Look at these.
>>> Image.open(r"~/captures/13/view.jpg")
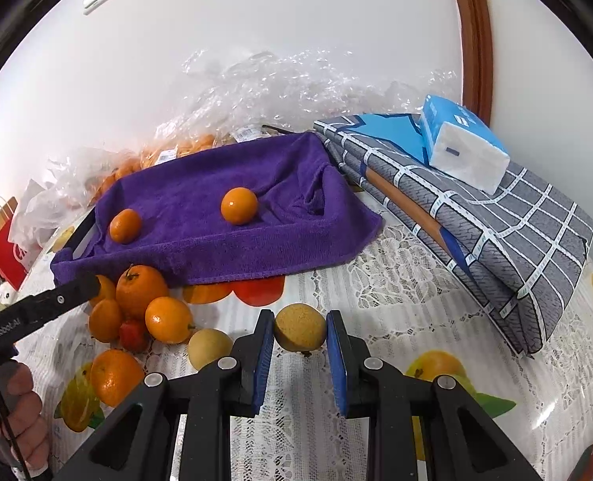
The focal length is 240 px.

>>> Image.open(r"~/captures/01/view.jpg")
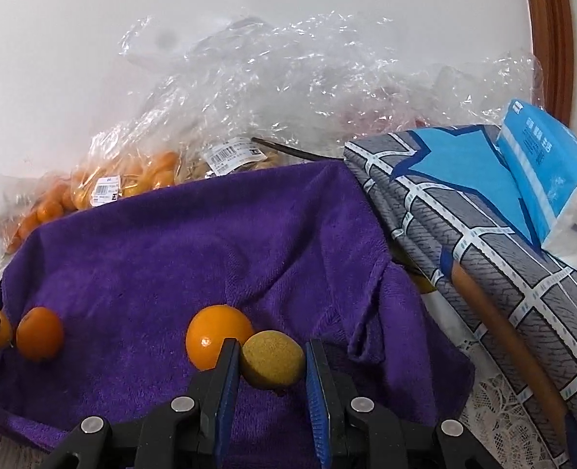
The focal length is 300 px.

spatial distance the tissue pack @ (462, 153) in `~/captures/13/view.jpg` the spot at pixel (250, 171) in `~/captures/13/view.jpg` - 24.8 centimetres
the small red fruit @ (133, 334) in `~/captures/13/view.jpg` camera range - 12.9 centimetres
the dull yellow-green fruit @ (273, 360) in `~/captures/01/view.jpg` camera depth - 10.0 centimetres
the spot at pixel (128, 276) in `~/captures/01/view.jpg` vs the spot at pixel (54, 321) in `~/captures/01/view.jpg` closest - the spot at pixel (54, 321) in `~/captures/01/view.jpg`
